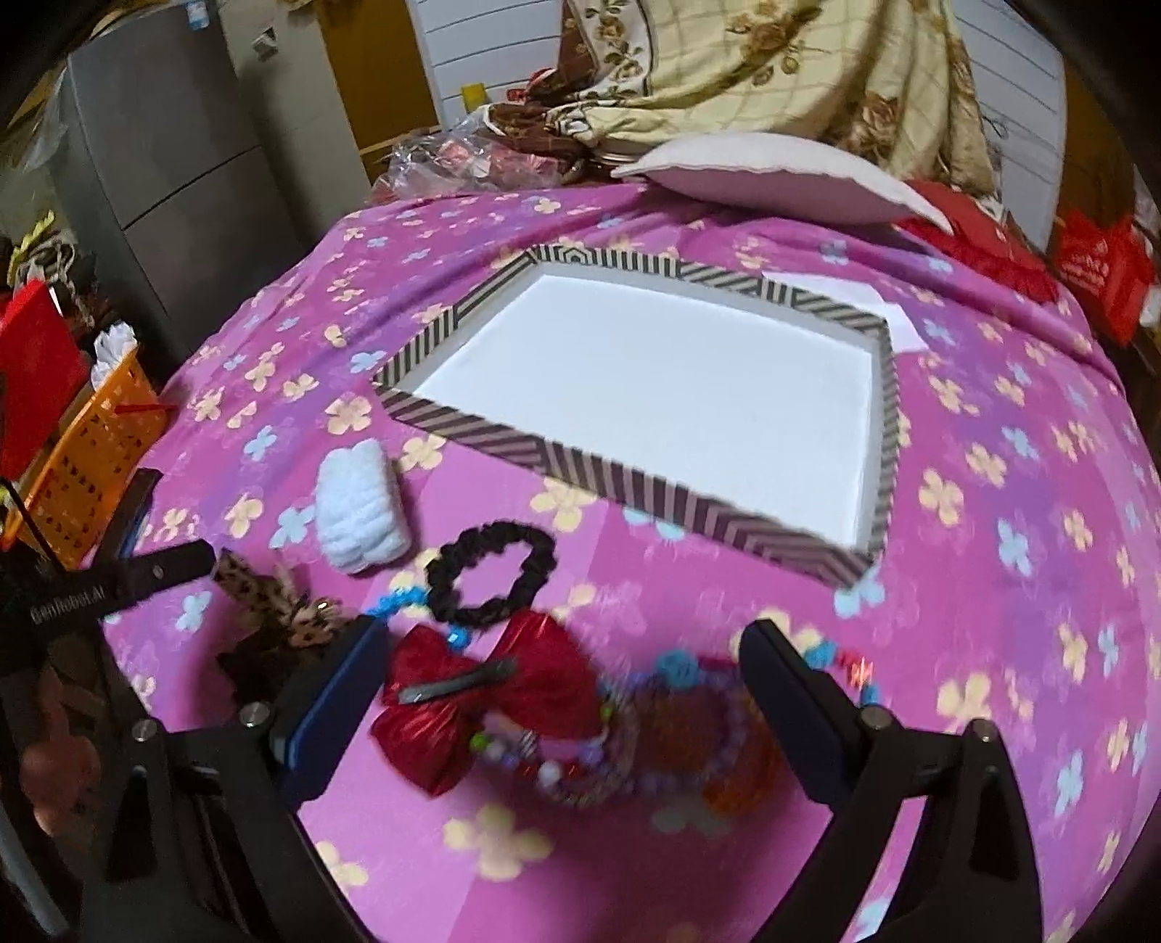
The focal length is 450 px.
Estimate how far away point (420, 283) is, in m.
0.418
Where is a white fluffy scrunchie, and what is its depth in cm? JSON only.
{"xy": [360, 521], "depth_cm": 21.7}
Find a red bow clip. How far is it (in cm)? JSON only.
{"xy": [538, 679], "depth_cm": 16.4}
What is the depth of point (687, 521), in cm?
22.2
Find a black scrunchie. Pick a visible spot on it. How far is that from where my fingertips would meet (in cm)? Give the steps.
Where the fingertips would meet: pixel (563, 618), depth ≈ 12.9 cm
Black scrunchie: pixel (473, 545), depth ≈ 23.0 cm
Forward = object depth - fingertip depth = 23.0 - 12.9 = 10.1 cm
Right of the fingertips ≈ -4.7 cm
Down from the fingertips ≈ -1.1 cm
Straight-line distance = √(forward² + right² + down²) = √(10.1² + (-4.7)² + (-1.1)²) = 11.2 cm
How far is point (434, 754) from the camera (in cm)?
16.1
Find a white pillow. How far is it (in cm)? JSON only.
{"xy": [780, 175], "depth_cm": 35.9}
